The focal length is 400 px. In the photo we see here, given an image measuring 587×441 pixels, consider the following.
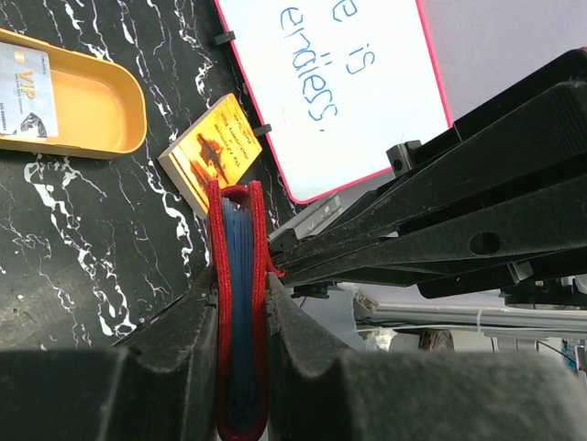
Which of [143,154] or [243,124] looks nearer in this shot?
[143,154]

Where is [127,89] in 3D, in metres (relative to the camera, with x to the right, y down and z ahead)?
(-0.193, -0.153, 0.444)

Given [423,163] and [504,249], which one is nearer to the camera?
[504,249]

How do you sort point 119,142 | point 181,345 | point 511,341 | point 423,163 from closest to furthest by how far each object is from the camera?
point 181,345
point 423,163
point 119,142
point 511,341

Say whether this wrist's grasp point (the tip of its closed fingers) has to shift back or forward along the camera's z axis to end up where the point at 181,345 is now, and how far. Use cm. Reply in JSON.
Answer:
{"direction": "back", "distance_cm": 7.5}

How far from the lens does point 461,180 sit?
0.484 feet

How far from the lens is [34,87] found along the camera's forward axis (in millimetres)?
353

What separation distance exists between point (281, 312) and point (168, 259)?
1.433 ft

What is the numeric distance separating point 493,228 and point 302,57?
1.856ft

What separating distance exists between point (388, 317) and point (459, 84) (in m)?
0.489

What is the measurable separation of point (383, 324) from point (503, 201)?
807 millimetres

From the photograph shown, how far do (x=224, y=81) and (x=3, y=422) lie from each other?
65.2cm

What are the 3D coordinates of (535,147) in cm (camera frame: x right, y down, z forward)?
(7.7, -2.3, 13.6)

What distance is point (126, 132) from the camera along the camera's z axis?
453mm

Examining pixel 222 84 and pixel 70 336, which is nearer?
pixel 70 336

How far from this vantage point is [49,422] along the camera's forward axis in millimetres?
27

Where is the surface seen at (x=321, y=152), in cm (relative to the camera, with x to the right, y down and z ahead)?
(4.5, -11.6, 68.3)

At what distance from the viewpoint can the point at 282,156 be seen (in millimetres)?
676

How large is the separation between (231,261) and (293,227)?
615mm

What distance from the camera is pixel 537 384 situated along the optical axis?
0.034 m

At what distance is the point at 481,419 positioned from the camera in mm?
31

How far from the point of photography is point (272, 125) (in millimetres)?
661

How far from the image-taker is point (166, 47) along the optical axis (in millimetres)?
537

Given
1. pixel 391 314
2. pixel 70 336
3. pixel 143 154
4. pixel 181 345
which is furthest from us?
pixel 391 314

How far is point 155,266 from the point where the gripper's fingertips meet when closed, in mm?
372

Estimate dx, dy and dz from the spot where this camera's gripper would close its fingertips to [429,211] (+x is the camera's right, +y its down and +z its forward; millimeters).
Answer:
(69, -22, 5)

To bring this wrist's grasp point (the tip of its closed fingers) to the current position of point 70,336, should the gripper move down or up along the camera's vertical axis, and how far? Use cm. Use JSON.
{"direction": "down", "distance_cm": 10.2}
